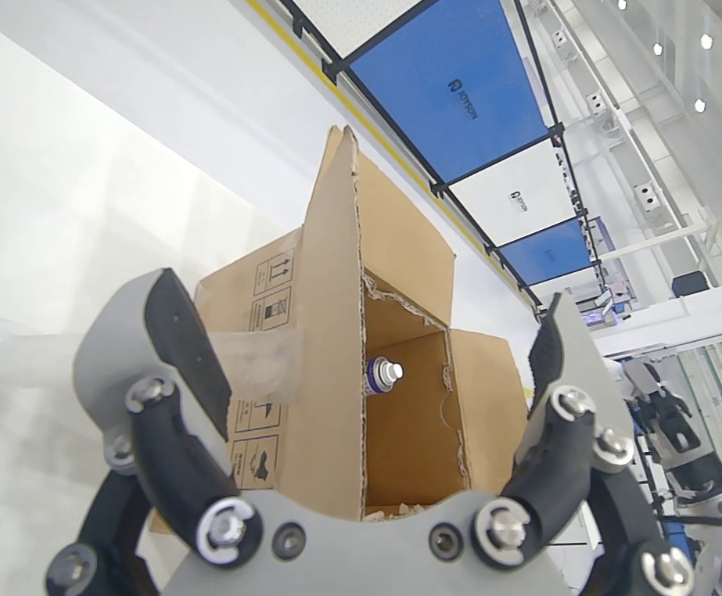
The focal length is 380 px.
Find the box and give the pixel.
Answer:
[320, 367]

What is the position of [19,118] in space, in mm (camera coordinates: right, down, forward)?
(-302, -157, 309)

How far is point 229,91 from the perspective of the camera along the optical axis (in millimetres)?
1483

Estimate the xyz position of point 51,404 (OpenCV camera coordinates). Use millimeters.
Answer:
(-236, 82, 282)

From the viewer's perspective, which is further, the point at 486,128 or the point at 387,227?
the point at 486,128

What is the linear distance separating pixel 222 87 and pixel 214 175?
446 millimetres

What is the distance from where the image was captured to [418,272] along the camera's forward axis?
47.9 cm

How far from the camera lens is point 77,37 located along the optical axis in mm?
1006

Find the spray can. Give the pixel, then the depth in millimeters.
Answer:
(382,375), 459 millimeters

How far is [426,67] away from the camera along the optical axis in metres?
2.29

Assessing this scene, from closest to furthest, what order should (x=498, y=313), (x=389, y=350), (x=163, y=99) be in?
(x=389, y=350) → (x=163, y=99) → (x=498, y=313)

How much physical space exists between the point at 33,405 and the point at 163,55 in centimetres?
142.4

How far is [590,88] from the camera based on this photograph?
527.8 centimetres

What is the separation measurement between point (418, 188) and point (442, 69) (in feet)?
2.94

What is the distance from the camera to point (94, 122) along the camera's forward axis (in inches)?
14.34

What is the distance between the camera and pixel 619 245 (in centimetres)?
539.3

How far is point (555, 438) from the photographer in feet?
0.25

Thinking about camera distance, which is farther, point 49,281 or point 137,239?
point 137,239

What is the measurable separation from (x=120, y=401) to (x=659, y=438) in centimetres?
52.5
